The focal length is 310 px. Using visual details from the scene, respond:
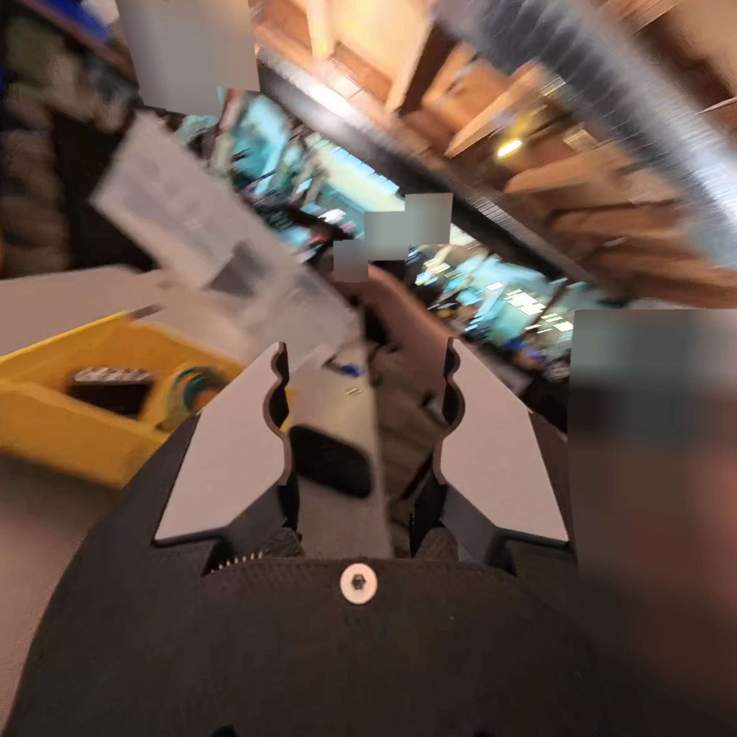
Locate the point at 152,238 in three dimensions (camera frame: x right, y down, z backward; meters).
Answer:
(-0.225, -0.135, -0.323)

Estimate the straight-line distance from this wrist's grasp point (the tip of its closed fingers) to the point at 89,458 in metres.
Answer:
0.361

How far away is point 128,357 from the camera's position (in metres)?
0.478

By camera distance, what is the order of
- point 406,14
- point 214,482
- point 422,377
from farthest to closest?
point 406,14, point 422,377, point 214,482

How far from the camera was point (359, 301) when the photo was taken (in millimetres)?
544

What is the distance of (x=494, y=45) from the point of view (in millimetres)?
2056

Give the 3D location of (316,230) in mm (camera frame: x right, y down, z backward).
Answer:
(-87, -230, -517)

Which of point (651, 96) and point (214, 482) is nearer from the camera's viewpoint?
point (214, 482)

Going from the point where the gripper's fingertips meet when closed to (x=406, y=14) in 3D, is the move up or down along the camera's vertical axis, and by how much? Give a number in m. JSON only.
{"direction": "up", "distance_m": 4.072}

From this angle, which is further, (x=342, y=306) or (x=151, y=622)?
(x=342, y=306)

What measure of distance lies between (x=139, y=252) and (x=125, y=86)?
5.638 feet

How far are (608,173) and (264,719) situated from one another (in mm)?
4915

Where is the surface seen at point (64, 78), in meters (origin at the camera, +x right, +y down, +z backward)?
(-2.272, -2.166, -2.309)

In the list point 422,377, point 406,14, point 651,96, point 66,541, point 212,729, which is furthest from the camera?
point 406,14

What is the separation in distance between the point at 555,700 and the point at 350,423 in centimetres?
71.3

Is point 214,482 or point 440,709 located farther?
point 214,482

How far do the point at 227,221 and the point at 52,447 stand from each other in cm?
29.6

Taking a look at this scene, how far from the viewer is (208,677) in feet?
0.135

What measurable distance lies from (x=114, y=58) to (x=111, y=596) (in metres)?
2.694

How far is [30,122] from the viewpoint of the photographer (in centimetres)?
202.0

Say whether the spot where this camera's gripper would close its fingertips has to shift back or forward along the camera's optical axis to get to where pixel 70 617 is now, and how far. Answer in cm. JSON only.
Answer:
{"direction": "back", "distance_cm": 10.3}

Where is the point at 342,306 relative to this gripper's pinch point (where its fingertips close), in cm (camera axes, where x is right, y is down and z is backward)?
(-2.8, -5.5, -19.2)

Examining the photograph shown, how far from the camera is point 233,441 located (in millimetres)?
82

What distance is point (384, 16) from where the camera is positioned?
380.4 centimetres

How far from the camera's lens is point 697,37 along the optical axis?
7.156ft

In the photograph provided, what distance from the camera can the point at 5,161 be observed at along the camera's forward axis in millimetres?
2150

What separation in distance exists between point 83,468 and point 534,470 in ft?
1.462
